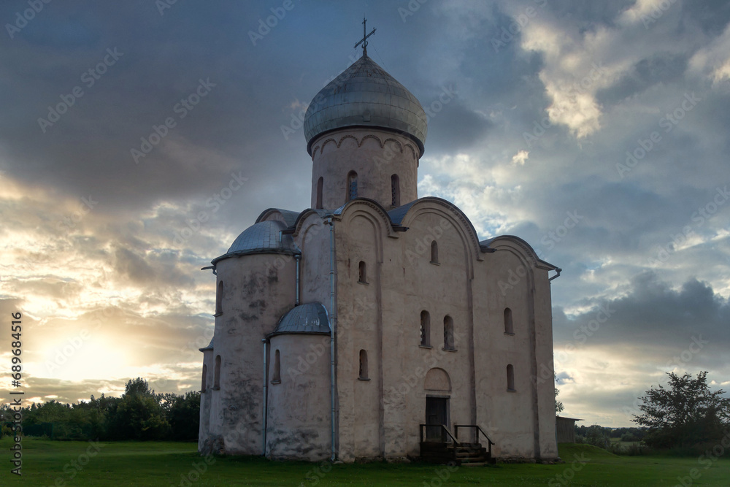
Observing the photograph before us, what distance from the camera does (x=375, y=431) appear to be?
18578 millimetres

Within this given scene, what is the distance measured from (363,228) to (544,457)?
10.8 metres

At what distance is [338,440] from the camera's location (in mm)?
17641

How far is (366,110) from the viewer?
76.6 feet

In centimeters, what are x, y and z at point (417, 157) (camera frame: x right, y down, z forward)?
(210, -342, 2508)

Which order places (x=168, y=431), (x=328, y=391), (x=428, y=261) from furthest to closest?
(x=168, y=431)
(x=428, y=261)
(x=328, y=391)

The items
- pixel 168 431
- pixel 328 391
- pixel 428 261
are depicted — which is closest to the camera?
pixel 328 391

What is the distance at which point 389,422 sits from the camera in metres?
18.8

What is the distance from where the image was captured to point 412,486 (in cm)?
1350

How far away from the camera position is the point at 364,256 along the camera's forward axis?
19656 millimetres

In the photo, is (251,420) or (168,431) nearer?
(251,420)

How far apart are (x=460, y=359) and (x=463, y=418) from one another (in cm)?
191

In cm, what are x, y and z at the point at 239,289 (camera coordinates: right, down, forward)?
(-405, 148, 2033)

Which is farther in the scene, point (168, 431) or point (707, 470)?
point (168, 431)

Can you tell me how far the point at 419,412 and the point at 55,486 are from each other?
10.7m

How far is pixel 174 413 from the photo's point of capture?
32.0m

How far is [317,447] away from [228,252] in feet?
23.1

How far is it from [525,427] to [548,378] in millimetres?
2184

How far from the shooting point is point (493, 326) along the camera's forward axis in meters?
22.5

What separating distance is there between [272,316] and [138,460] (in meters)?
5.69

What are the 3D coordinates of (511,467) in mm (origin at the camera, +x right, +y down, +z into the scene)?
(4537, 6948, 19594)

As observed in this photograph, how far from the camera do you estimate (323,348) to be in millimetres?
18219

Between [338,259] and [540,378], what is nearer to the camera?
[338,259]
